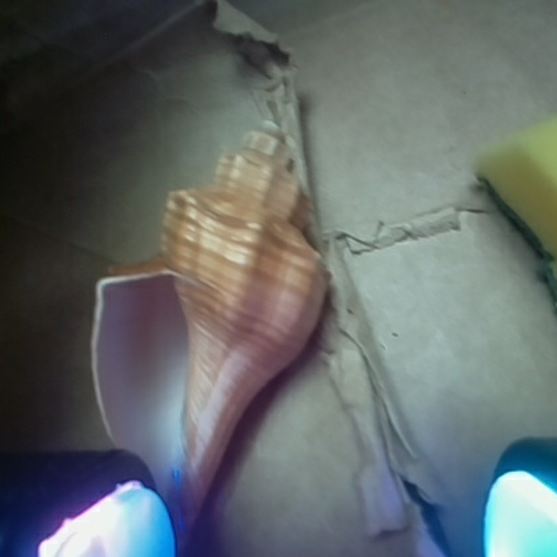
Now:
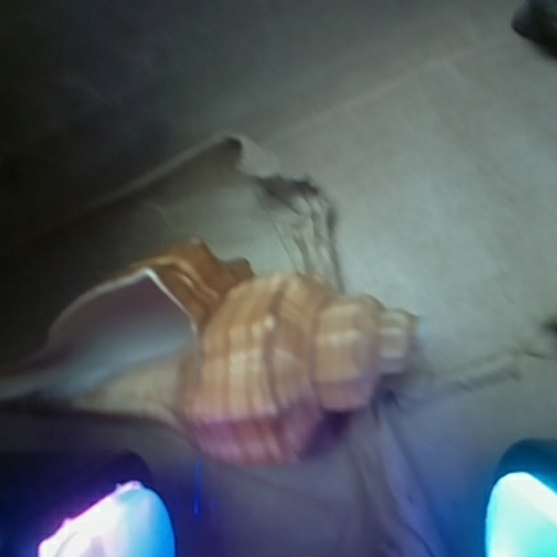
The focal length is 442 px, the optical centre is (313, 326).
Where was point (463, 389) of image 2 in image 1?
[406, 237]
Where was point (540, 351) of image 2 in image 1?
[475, 207]
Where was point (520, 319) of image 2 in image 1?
[464, 183]
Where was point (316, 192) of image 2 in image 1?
[287, 59]
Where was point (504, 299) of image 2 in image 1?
[451, 167]
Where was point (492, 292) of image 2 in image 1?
[440, 161]
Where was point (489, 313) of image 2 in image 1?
[436, 178]
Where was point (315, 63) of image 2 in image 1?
out of view
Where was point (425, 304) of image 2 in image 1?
[380, 168]
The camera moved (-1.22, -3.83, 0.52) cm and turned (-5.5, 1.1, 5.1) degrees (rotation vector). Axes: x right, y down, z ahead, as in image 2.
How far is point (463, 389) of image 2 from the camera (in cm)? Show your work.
Match in image 1: (406, 237)
Lens distortion: small
Corrected for the turn = (406, 237) rotated by (5.5, -1.1, -5.1) degrees = (389, 185)
Shift in y = 185 - 389 = -204 px
Pixels from centre = 185 - 326 = -141 px
Depth = (focal length * move down - pixels from centre * move ahead) / shift = (442 * (-3.83) - (-141) * 0.52) / (-204) = (-1692.86 - (-73.32)) / (-204) = -1619.54 / (-204) = 7.9 cm
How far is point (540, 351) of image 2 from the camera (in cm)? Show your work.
Match in image 1: (475, 207)
Lens distortion: small
Corrected for the turn = (475, 207) rotated by (5.5, -1.1, -5.1) degrees = (457, 147)
Shift in y = 147 - 351 = -204 px
Pixels from centre = 147 - 326 = -179 px
Depth = (focal length * move down - pixels from centre * move ahead) / shift = (442 * (-3.83) - (-179) * 0.52) / (-204) = (-1692.86 - (-93.08)) / (-204) = -1599.78 / (-204) = 7.8 cm
